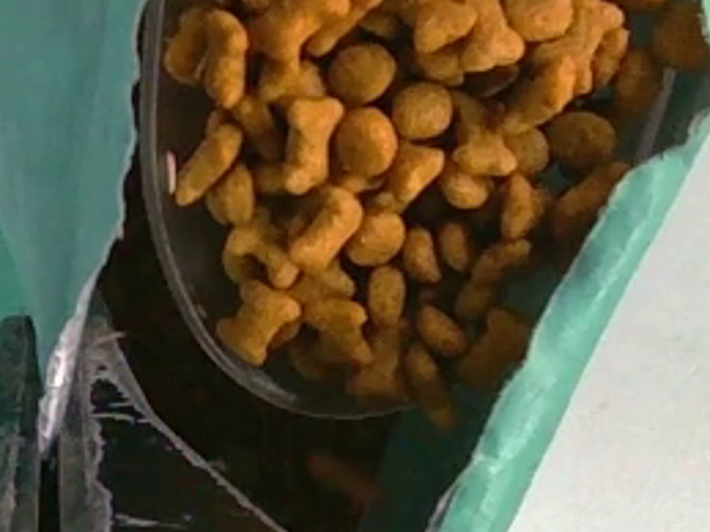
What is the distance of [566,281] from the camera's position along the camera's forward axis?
0.413ft

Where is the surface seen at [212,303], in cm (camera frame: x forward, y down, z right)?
(12.9, 0.4, -1.6)

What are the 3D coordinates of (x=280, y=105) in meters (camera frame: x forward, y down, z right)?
(0.125, -0.017, -0.008)

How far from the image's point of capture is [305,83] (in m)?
0.125

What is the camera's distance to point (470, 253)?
5.12 inches

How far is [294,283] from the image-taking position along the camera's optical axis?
0.129 meters

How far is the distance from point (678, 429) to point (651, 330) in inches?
1.46

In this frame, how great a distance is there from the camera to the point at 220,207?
12.6 cm

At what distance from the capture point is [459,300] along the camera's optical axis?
0.426ft

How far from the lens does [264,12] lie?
12.3 cm

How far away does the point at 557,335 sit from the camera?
127 millimetres

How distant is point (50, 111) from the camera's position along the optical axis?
0.111 meters

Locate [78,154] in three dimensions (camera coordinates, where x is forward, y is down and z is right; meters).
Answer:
(0.107, -0.010, -0.026)
